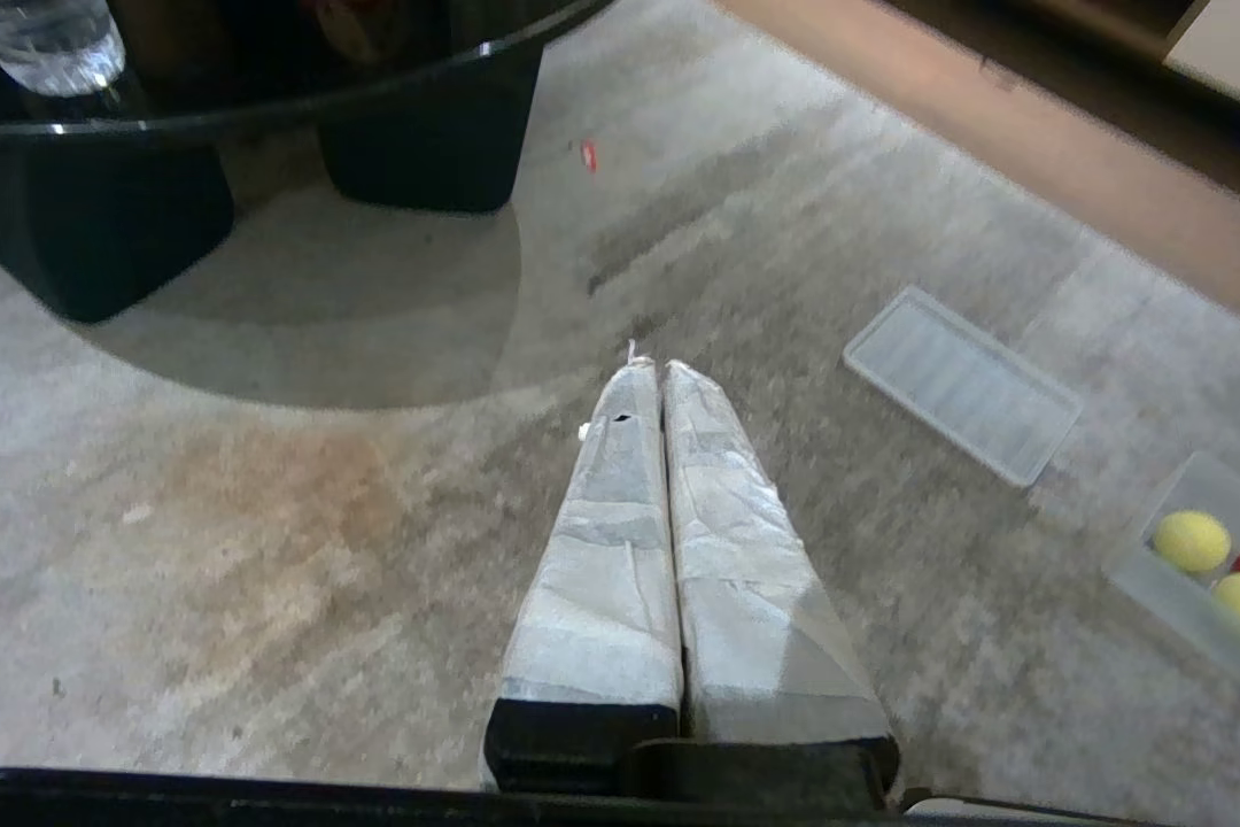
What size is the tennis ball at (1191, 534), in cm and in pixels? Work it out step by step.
True size ≈ 6.5 cm
Edges: (1191, 511), (1191, 572)
Size in the image = 572 - 511 = 61 px
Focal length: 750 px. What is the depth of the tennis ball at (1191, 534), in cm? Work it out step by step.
Distance = focal length · true size / size in the image = 750 · 6.5 / 61 = 79.9 cm
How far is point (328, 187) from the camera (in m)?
1.029
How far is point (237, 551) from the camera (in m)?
0.734
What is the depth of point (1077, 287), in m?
1.070
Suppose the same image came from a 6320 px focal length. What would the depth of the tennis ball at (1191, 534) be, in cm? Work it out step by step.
Distance = focal length · true size / size in the image = 6320 · 6.5 / 61 = 673.4 cm
